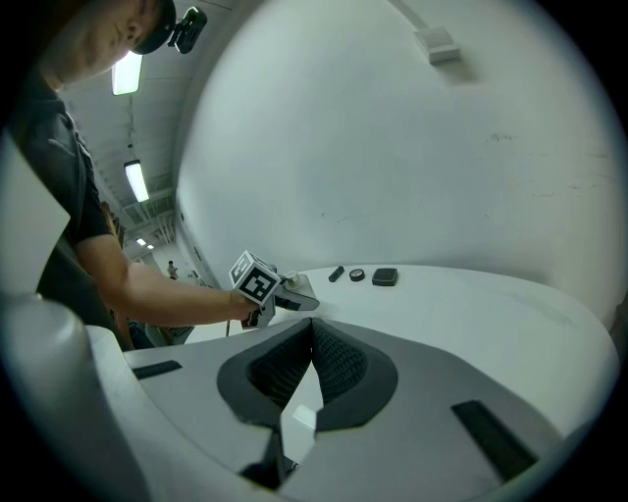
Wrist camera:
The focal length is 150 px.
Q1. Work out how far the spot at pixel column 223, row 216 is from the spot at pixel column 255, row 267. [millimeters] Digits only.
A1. 1080

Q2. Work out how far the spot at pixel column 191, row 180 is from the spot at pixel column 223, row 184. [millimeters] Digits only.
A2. 865

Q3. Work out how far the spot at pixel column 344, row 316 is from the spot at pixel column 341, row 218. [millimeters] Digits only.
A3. 322

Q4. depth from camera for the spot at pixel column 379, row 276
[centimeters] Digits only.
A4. 41.1

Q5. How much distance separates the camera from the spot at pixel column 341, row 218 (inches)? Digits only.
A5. 20.1

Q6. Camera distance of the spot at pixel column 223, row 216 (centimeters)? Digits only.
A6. 107.5

